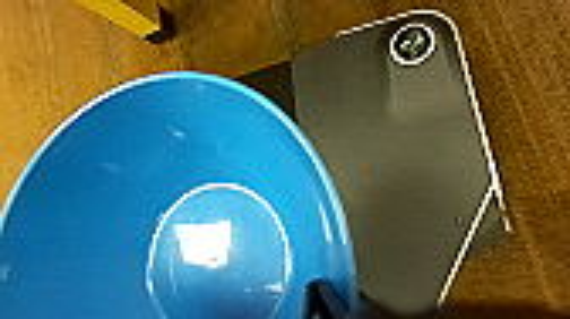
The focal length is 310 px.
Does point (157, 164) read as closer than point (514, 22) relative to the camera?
Yes

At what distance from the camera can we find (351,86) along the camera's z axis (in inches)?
17.68

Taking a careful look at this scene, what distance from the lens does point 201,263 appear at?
189 millimetres

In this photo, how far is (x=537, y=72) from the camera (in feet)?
1.91

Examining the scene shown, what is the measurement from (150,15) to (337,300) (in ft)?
3.07

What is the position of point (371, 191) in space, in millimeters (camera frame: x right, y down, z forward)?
(115, 43, 404)

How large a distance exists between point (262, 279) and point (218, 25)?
847 millimetres

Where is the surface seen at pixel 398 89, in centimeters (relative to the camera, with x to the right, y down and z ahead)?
(15.9, -9.7, 42.7)

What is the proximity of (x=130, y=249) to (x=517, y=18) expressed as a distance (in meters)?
0.77

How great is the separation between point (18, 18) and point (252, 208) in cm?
160.5

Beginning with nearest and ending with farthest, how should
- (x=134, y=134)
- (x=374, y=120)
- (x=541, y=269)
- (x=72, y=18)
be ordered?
(x=134, y=134) < (x=374, y=120) < (x=541, y=269) < (x=72, y=18)

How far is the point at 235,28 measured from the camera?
0.85 metres

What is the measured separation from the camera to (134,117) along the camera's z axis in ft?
0.55

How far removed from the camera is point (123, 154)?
17.8 cm

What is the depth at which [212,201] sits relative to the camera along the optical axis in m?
0.20

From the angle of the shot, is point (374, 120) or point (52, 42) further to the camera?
point (52, 42)

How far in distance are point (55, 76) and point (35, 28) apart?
254 millimetres

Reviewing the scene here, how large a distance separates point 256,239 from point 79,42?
1.23 meters

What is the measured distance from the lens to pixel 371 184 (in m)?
0.41

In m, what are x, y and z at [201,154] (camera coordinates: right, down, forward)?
(-0.051, -0.003, 0.192)

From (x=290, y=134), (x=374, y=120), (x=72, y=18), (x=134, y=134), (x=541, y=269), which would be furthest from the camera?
(x=72, y=18)

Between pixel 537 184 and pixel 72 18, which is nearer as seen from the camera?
pixel 537 184

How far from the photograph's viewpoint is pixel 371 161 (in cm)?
42.2
